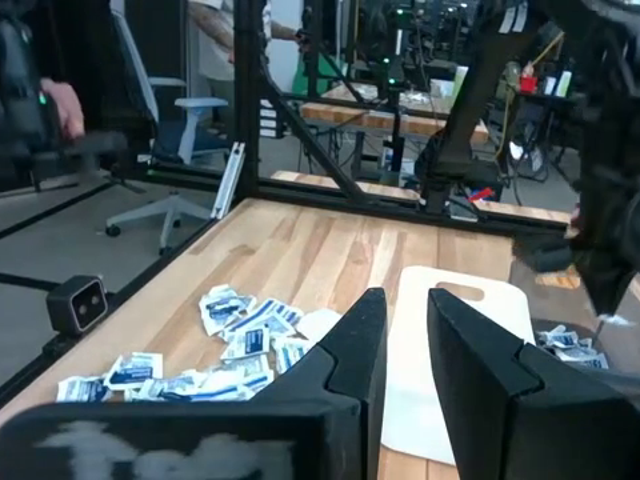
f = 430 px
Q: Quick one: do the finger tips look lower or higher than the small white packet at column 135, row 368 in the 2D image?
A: Higher
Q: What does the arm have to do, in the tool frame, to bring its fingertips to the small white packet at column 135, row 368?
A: 24.7 centimetres left, 21.2 centimetres down and 25.1 centimetres forward
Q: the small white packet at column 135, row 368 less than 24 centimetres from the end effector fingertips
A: No
